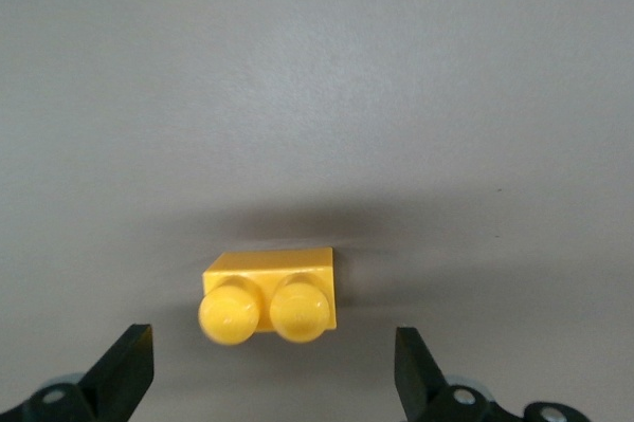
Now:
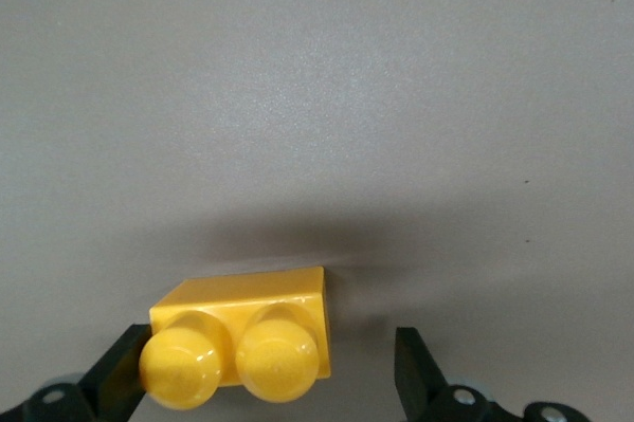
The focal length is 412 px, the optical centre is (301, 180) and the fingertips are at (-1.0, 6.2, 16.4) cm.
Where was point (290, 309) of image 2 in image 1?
[309, 277]
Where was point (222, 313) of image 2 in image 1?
[258, 278]
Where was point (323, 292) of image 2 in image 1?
[333, 266]
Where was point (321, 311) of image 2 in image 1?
[331, 279]
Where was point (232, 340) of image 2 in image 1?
[266, 297]
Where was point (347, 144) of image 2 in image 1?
[361, 151]
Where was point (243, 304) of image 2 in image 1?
[274, 272]
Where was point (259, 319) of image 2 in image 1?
[286, 283]
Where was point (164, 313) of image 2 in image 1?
[214, 276]
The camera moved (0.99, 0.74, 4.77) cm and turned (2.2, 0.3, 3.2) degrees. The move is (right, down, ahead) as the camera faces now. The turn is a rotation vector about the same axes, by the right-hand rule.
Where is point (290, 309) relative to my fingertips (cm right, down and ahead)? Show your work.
In image 1: (309, 277)
Lens distortion: small
Without the rotation = (309, 277) rotated by (-2.2, -0.3, -3.2) degrees = (313, 293)
Disparity in x = 313 - 290 = 23 px
Pixels from centre = 313 - 301 = 12 px
Depth = (focal length × move right - pixels from centre × move ahead) / disparity = (412 × 0.99 - 12 × 4.77) / 23 = (407.88 - 57.24) / 23 = 350.64 / 23 = 15.2 cm
Right of the camera = (x - centre x) × depth / focal length = (290 - 301) × 15.2 / 412 = -0.4 cm
Down from the camera = (y - centre y) × depth / focal length = (309 - 180) × 15.2 / 412 = 4.8 cm
From the fingertips = (right, down, depth) - fingertips = (-0.4, 4.8, 15.2) - (-1.0, 6.2, 16.4) = (0.6, -1.4, -1.2) cm
If I closed now, would that point be between the fingertips? maybe
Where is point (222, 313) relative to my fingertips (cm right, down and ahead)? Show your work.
In image 1: (258, 278)
Lens distortion: small
Without the rotation = (258, 278) rotated by (-2.2, -0.3, -3.2) degrees = (261, 297)
Disparity in x = 261 - 222 = 39 px
Pixels from centre = 261 - 301 = -40 px
Depth = (focal length × move right - pixels from centre × move ahead) / disparity = (412 × 0.99 - (-40) × 4.77) / 39 = (407.88 - (-190.8)) / 39 = 598.68 / 39 = 15.4 cm
Right of the camera = (x - centre x) × depth / focal length = (222 - 301) × 15.4 / 412 = -3.0 cm
Down from the camera = (y - centre y) × depth / focal length = (313 - 180) × 15.4 / 412 = 5.0 cm
From the fingertips = (right, down, depth) - fingertips = (-3.0, 5.0, 15.4) - (-1.0, 6.2, 16.4) = (-2.0, -1.2, -1.0) cm
If I closed now, would that point be between the fingertips? maybe
